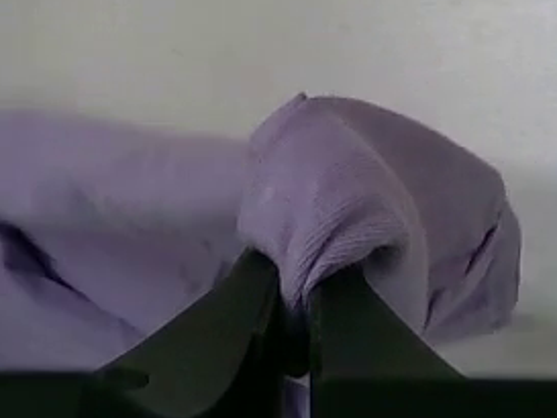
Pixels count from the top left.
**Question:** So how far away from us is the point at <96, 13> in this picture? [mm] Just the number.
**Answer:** 528

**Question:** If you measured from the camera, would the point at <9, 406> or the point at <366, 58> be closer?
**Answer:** point at <9, 406>

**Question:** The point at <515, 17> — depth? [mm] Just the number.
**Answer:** 387

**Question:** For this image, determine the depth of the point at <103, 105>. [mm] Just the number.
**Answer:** 526

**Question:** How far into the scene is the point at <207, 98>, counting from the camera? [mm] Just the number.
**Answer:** 482

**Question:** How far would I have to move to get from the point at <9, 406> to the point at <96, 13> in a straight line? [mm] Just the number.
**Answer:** 523

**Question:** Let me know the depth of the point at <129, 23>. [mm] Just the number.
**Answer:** 513

